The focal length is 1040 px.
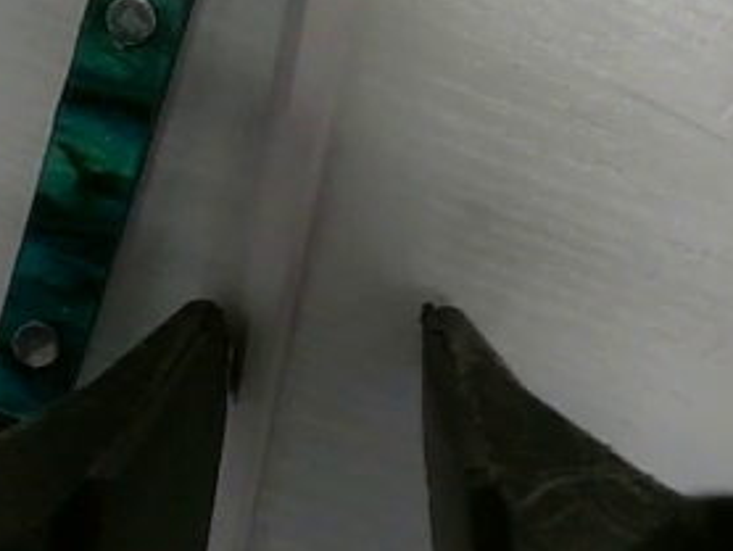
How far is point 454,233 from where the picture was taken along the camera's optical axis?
0.482 feet

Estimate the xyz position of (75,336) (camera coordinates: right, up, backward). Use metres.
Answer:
(-0.040, -0.008, -0.143)

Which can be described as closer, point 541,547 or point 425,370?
point 541,547

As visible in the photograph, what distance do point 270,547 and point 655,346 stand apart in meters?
0.067

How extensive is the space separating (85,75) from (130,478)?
0.058 metres

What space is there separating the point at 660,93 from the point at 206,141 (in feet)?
0.205

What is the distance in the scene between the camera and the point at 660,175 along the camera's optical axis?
14.4 cm

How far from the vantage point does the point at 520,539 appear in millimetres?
70

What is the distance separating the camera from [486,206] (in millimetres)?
146

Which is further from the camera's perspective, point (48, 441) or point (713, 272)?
point (713, 272)

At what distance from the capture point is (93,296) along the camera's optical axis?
14.1 cm

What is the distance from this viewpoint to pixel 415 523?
16.3 cm

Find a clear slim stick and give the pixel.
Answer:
[301, 148]

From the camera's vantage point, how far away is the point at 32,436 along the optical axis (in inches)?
3.77

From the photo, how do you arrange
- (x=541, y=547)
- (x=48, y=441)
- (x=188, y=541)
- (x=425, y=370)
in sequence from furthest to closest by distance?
(x=425, y=370)
(x=188, y=541)
(x=48, y=441)
(x=541, y=547)

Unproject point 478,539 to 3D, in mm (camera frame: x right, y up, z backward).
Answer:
(9, -22, -88)

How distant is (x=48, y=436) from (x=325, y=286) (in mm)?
61

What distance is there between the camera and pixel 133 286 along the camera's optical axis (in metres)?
0.149

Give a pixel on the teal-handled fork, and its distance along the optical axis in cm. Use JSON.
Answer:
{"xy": [156, 17], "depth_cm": 12.8}
